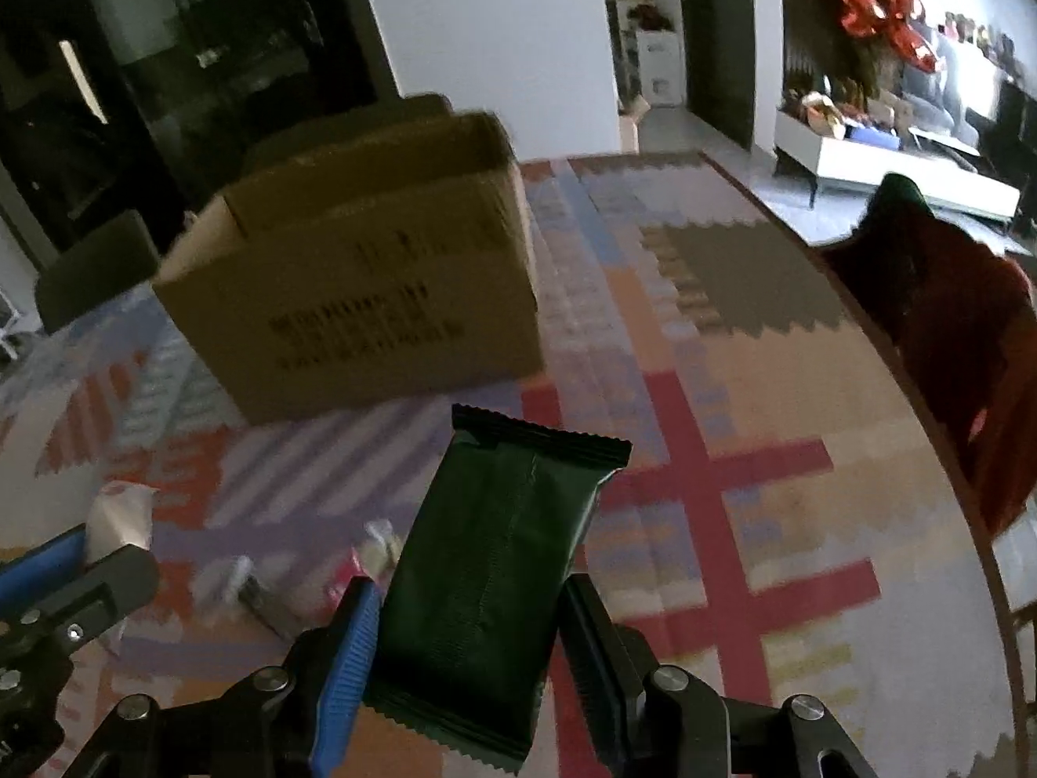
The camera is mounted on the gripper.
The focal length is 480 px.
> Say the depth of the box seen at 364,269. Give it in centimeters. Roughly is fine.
25 cm
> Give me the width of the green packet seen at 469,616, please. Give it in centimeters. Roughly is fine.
4 cm
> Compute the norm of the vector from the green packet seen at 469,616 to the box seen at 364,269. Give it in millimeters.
208 mm
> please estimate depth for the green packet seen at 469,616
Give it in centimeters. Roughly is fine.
11 cm
